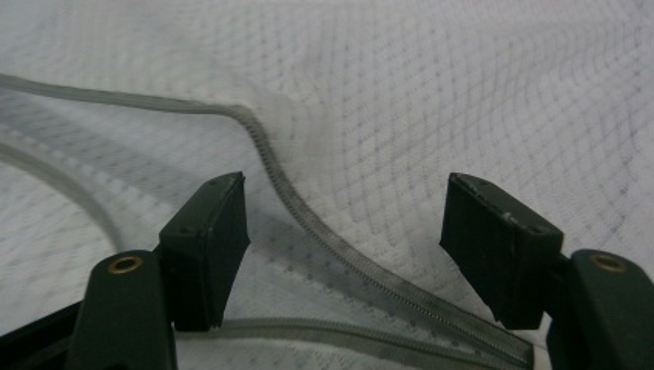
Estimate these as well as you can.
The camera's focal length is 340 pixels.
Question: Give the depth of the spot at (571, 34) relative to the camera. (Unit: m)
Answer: About 0.17 m.

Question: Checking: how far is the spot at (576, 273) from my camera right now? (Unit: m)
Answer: That's 0.06 m.

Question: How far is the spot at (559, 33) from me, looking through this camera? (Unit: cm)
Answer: It's roughly 17 cm from the lens.

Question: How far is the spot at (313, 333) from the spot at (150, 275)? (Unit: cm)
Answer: 7 cm

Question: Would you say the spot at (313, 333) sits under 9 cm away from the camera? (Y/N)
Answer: N.

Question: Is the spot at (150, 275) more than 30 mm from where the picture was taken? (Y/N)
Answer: Y.

